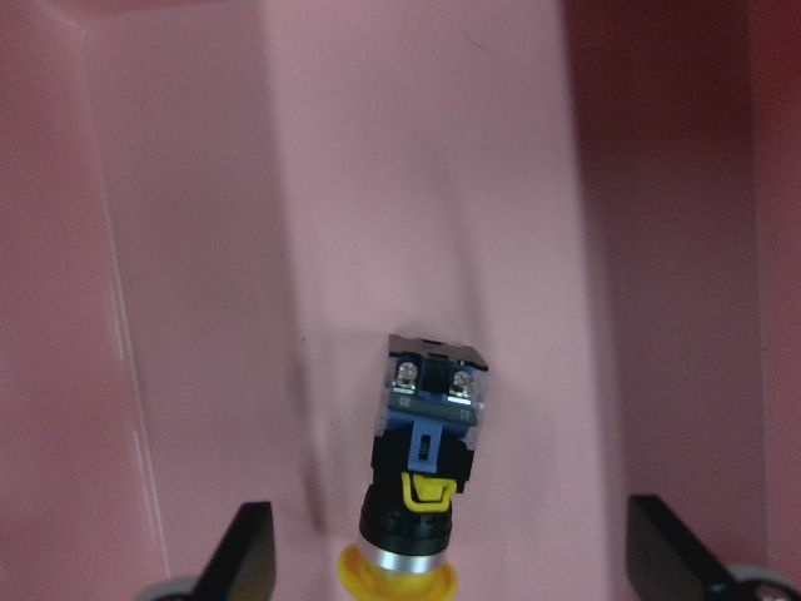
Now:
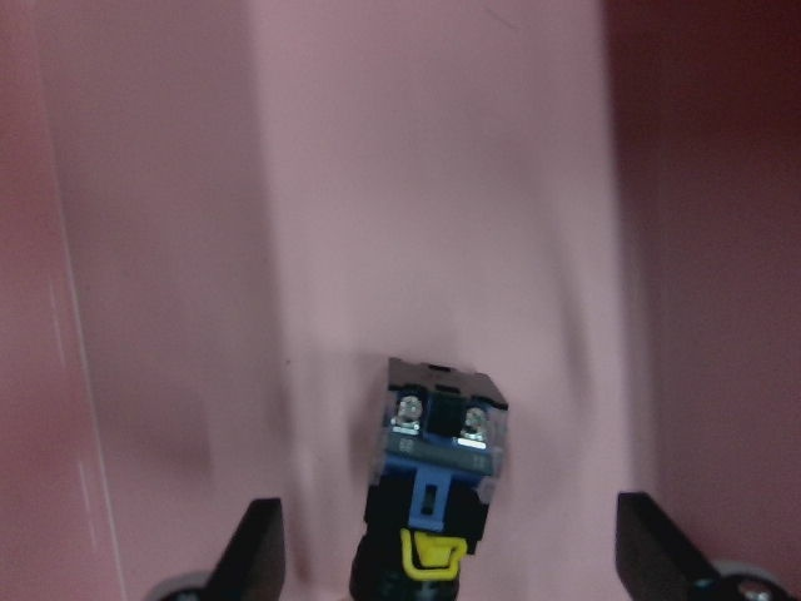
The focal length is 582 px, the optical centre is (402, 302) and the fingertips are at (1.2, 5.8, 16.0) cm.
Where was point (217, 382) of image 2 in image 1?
[242, 359]
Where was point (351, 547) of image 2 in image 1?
[359, 496]
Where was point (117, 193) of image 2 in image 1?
[154, 197]
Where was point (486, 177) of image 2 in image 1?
[470, 181]
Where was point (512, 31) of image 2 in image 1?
[488, 56]
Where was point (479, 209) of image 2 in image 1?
[465, 209]
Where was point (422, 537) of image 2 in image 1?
[419, 478]
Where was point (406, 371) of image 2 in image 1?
[403, 343]
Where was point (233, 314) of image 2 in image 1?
[255, 301]
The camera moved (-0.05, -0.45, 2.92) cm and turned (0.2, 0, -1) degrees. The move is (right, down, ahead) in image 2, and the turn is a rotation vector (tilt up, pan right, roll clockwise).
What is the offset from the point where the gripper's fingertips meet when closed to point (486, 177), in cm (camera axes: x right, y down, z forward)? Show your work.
Same point in image 1: (470, 181)
Lens distortion: small
Corrected for the turn = (470, 181) rotated by (-0.2, 0, 1) degrees = (472, 184)
Parallax in x = 472 - 486 = -14 px
Pixels from centre = 472 - 402 = 70 px
Depth = (focal length × move right - pixels from centre × move ahead) / parallax = (582 × (-0.05) - 70 × 2.92) / (-14) = (-29.1 - 204.4) / (-14) = -233.5 / (-14) = 16.7 cm
Right of the camera = (x - centre x) × depth / focal length = (486 - 402) × 16.7 / 582 = 2.4 cm
Down from the camera = (y - centre y) × depth / focal length = (177 - 302) × 16.7 / 582 = -3.6 cm
Offset = (right, down, depth) - fingertips = (2.4, -3.6, 16.7) - (1.2, 5.8, 16.0) = (1.2, -9.4, 0.7) cm
Between the fingers? no
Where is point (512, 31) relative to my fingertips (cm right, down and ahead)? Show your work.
Same point in image 1: (488, 56)
Lens distortion: small
Corrected for the turn = (488, 56) rotated by (-0.2, 0, 1) degrees = (492, 60)
Parallax in y = 60 - 31 = 29 px
Pixels from centre = 60 - 302 = -242 px
Depth = (focal length × move down - pixels from centre × move ahead) / parallax = (582 × (-0.45) - (-242) × 2.92) / 29 = (-261.9 - (-706.64)) / 29 = 444.74 / 29 = 15.3 cm
Right of the camera = (x - centre x) × depth / focal length = (512 - 402) × 15.3 / 582 = 2.9 cm
Down from the camera = (y - centre y) × depth / focal length = (31 - 302) × 15.3 / 582 = -7.1 cm
Offset = (right, down, depth) - fingertips = (2.9, -7.1, 15.3) - (1.2, 5.8, 16.0) = (1.7, -12.9, -0.7) cm
Between the fingers? no
